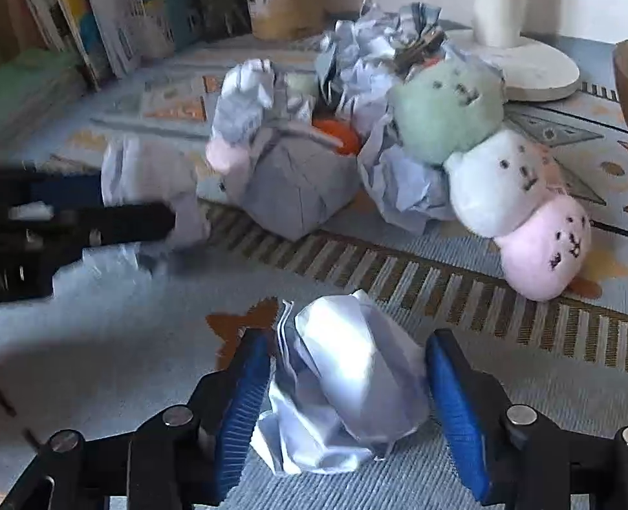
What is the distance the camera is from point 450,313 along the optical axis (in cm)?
16.0

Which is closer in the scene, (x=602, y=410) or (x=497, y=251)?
(x=602, y=410)

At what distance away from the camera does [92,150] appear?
1.029 feet

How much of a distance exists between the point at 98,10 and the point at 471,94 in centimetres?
46.9

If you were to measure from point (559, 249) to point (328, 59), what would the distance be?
8.56 inches

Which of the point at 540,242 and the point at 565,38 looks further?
the point at 565,38

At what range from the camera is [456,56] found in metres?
0.24

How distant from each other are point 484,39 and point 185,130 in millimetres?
292

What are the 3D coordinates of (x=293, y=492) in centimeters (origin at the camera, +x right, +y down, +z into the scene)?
(-0.8, 8.3, 12.1)

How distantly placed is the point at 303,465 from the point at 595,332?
0.430 feet

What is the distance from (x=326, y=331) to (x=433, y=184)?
0.09m

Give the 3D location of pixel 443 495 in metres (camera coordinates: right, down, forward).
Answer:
(0.042, 0.082, 0.111)

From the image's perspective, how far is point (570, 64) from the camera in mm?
283

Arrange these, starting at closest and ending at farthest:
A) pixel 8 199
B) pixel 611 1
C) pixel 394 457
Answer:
pixel 394 457
pixel 8 199
pixel 611 1

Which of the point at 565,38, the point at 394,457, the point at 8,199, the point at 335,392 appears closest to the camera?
the point at 335,392

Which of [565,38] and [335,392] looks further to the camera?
[565,38]

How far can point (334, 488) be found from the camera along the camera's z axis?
0.12 m

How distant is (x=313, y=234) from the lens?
0.20m

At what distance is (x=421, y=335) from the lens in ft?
0.51

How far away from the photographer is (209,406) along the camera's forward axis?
0.275 ft

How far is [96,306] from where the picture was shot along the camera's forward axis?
0.625 ft

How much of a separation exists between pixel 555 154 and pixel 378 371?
0.696ft

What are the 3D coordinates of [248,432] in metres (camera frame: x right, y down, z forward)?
(-0.017, 0.046, 0.095)
